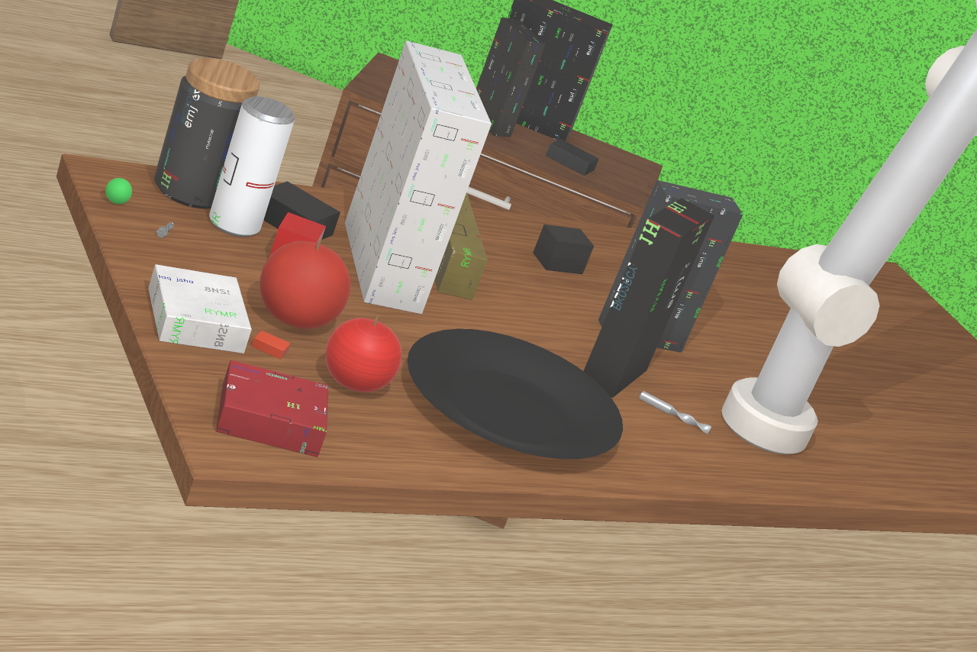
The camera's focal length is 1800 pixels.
[request] What is the distance between the block located at (271, 344) and the jar located at (202, 130), measured point to point?
[reply] Straight-line distance, the block located at (271, 344) to the jar located at (202, 130): 28 cm.
[request] What's the camera depth reading for the jar located at (202, 130)?
[reply] The jar located at (202, 130) is at a depth of 177 cm.
[request] Checking: how far is the block located at (271, 344) from my camera right now?
[reply] The camera sees the block located at (271, 344) at a depth of 161 cm.
[request] The surface at (349, 473) is how far from the camera?
[reply] In camera coordinates, the surface at (349, 473) has a depth of 149 cm.
[request] How far off is the plate located at (515, 394) from the surface at (767, 213)?
[reply] The distance from the surface at (767, 213) to the plate located at (515, 394) is 306 cm.
[request] Distance of the box located at (647, 295) relative to the surface at (351, 221)?
[reply] The actual distance between the surface at (351, 221) and the box located at (647, 295) is close to 34 cm.
